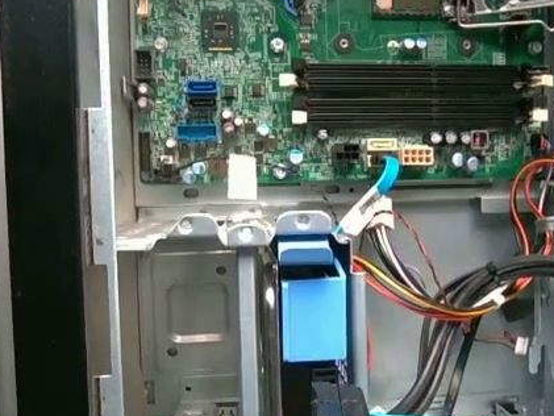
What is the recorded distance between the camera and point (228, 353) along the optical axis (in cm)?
32.9

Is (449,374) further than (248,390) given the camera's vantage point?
Yes

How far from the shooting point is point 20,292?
146 mm

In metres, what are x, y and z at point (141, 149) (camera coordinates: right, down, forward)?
(-0.076, -0.033, 0.298)

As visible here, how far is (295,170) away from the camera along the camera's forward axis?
31.0cm

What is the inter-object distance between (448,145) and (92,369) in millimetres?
243

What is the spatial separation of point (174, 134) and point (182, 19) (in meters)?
0.07

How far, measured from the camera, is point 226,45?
0.31 meters

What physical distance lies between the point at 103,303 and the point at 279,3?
22.1cm

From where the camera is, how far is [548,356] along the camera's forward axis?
28.4 cm

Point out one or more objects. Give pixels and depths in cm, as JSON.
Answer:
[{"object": "motherboard", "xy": [338, 19], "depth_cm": 31.1}]

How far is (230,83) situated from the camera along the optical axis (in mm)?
308

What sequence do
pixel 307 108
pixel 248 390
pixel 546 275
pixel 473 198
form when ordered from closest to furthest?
pixel 248 390
pixel 546 275
pixel 307 108
pixel 473 198

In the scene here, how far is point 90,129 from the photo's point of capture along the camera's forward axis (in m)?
0.15

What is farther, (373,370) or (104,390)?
(373,370)

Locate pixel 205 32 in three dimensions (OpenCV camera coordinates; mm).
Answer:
(-41, -103, 306)

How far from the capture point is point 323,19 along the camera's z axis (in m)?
0.31

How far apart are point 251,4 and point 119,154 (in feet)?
0.39
